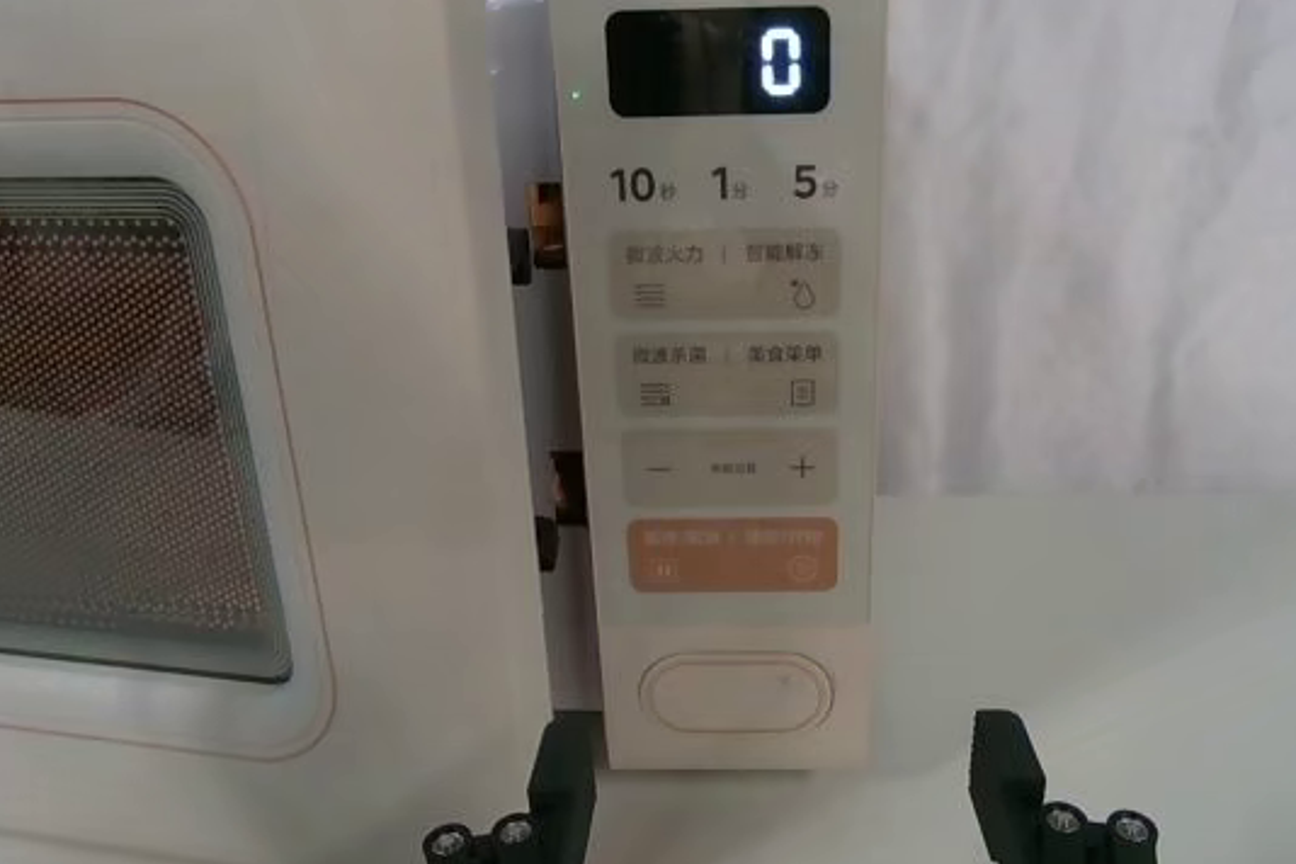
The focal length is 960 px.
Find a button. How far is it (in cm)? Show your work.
Position in the image: (714, 692)
Opposite edges: (641, 692), (831, 692)
Apparent size = 831 - 641 = 190 px
True size ~ 5.6 cm
Distance = focal length * true size / apparent size = 960 * 5.6 / 190 = 28.3 cm
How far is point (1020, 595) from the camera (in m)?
0.42
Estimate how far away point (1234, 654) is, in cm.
37.6
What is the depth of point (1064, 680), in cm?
35.9
